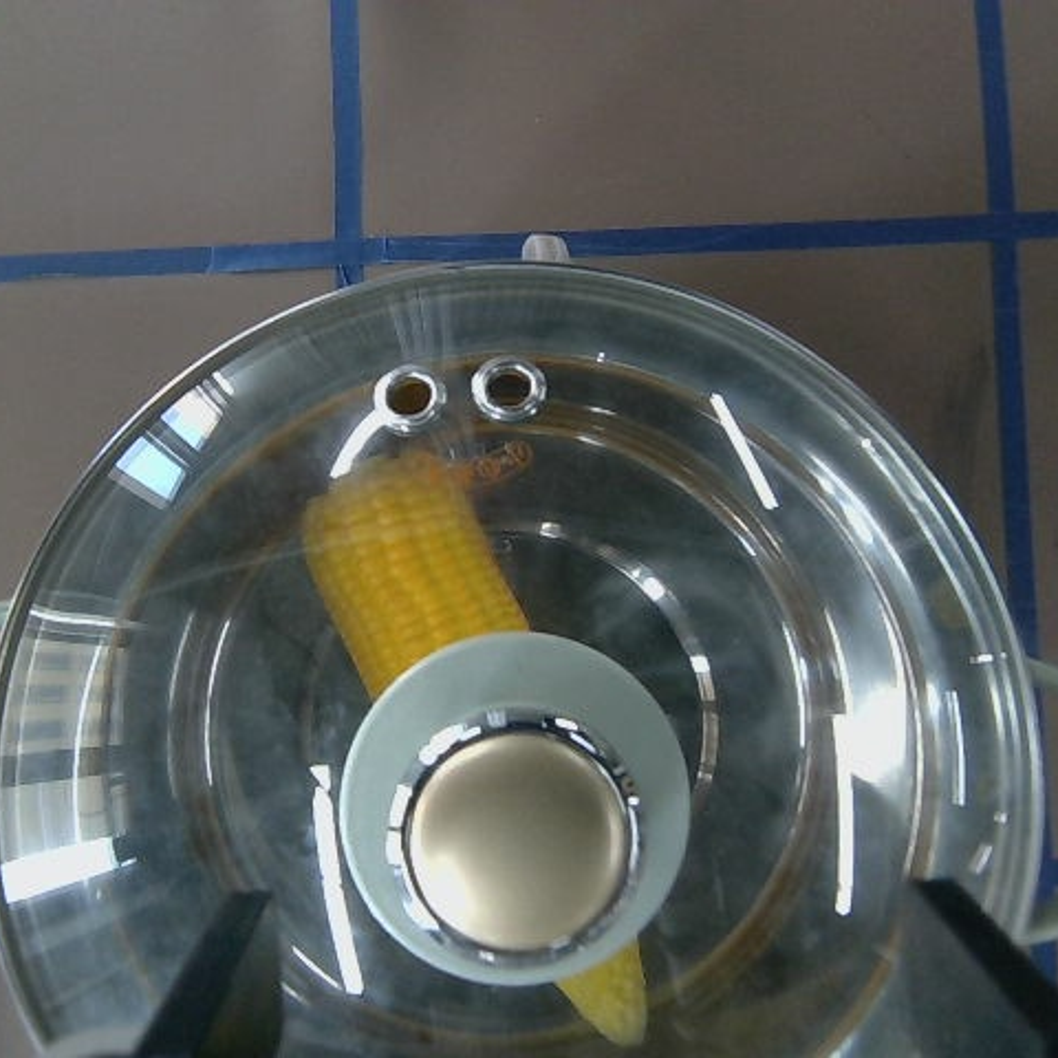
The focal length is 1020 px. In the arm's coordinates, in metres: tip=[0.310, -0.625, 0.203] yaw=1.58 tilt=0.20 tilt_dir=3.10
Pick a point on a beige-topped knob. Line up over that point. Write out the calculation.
Beige-topped knob: pixel (523, 836)
Going straight down, the gripper lands at: (579, 895)
Error right in the picture ~ -0.009 m
Error up in the picture ~ 0.009 m
Picture right, in the arm's axes = (cos(yaw), sin(yaw)) = (cos(1.58), sin(1.58)) = (-0.009, 1.000)
Picture up, in the arm's axes = (-sin(yaw), cos(yaw)) = (-1.000, -0.009)
Move = error right * picture right + error up * picture up = -0.009 * (-0.009, 1.000) + 0.009 * (-1.000, -0.009) = (-0.009, -0.009) m
Goal = tip + move = (0.310, -0.625) + (-0.009, -0.009) = (0.301, -0.634) m
Length of the move = sqrt((-0.009)**2 + (-0.009)**2) = 0.013 m
Already lined up (within 0.02 m)? 0.013 < 0.02, so yes
